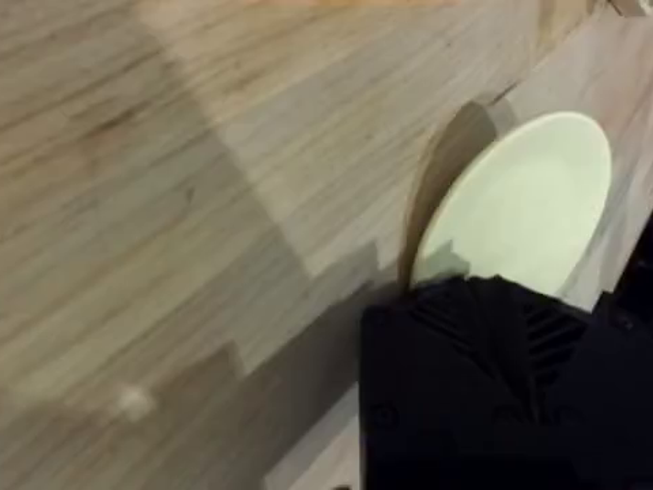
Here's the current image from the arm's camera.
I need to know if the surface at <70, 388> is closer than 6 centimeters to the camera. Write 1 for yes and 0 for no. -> 0
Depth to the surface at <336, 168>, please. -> Approx. 14 centimeters
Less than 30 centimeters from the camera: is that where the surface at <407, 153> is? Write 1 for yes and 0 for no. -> 1
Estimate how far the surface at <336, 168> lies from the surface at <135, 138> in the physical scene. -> Approx. 6 centimeters
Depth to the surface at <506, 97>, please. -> Approx. 22 centimeters
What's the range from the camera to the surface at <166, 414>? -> Approx. 11 centimeters
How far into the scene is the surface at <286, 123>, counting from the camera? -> Approx. 12 centimeters
